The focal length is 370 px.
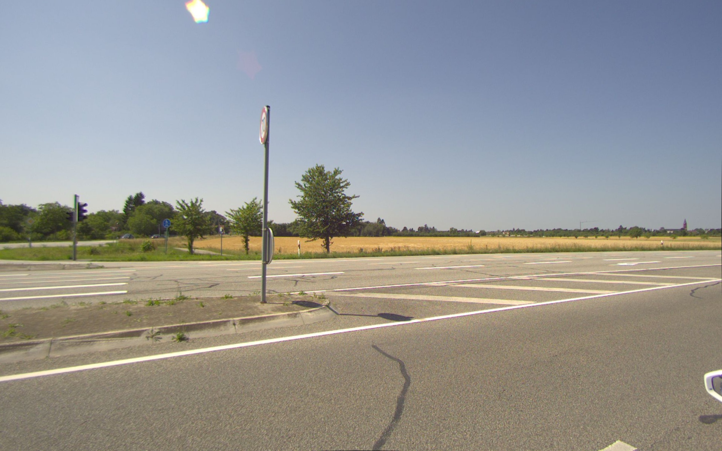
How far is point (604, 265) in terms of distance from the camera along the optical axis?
1466 cm

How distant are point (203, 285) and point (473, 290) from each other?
242 inches

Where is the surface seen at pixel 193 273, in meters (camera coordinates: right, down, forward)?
(-4.87, 1.24, 10.63)

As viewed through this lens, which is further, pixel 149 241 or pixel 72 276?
pixel 149 241

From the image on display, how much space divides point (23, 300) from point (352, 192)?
2669cm

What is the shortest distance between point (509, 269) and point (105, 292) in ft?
37.3

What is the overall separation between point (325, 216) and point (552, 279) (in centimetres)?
2196

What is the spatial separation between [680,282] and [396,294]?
841 centimetres

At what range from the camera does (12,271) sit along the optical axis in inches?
468

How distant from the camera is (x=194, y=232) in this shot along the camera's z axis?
37.1 metres

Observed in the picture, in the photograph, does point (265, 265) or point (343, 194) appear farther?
point (343, 194)

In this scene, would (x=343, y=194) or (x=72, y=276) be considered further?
(x=343, y=194)

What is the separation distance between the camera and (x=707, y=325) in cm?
587

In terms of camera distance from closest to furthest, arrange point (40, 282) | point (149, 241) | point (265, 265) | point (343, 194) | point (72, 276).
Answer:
point (40, 282) < point (72, 276) < point (265, 265) < point (343, 194) < point (149, 241)

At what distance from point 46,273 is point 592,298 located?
14374 millimetres

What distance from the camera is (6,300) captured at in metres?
6.56

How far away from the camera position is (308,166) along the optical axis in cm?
3243

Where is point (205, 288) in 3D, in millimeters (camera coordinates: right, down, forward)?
(-3488, 1280, 8141)

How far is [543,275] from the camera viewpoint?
11.3m

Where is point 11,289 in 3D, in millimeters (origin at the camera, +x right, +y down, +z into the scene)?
(-7320, 1228, 7699)

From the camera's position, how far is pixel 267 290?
710cm

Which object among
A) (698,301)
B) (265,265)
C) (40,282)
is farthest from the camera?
(265,265)

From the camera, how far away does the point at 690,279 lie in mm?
11012
